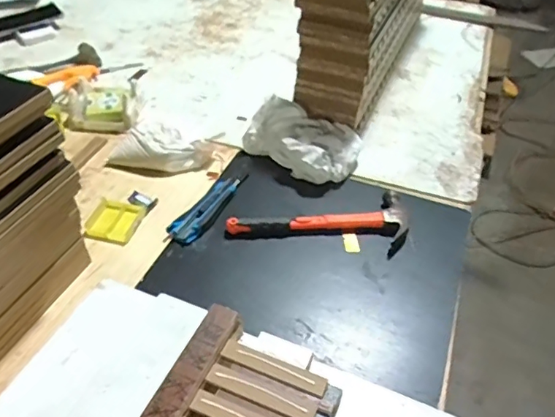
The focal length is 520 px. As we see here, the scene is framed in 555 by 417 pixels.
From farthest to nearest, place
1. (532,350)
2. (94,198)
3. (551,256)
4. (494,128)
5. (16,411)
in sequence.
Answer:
(494,128), (551,256), (532,350), (94,198), (16,411)

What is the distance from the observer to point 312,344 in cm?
59.7

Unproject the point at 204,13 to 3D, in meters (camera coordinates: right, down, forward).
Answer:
(-0.165, -0.442, 1.183)

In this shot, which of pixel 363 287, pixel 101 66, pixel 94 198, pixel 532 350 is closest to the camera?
pixel 363 287

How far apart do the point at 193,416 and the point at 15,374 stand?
0.667ft

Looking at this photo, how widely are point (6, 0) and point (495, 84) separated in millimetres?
1729

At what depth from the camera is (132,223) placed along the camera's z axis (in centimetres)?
72.3

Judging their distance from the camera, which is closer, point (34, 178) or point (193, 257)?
point (34, 178)

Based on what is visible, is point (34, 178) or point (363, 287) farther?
point (363, 287)

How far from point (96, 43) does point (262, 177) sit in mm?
542

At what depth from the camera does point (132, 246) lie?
0.694 metres

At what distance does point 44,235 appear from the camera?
1.906 feet

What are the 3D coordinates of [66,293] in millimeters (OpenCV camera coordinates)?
(-258, 104, 635)

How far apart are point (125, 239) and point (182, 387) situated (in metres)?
0.265

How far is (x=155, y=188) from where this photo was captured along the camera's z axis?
767 mm

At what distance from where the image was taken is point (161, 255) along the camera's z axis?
2.262 feet

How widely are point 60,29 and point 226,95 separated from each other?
0.425m

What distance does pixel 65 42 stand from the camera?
3.502 feet

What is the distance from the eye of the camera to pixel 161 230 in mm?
706

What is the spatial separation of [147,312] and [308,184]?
1.049 feet

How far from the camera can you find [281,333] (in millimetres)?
600

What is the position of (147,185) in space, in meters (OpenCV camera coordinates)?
(-0.194, -0.034, 0.776)

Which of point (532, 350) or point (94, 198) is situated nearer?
point (94, 198)
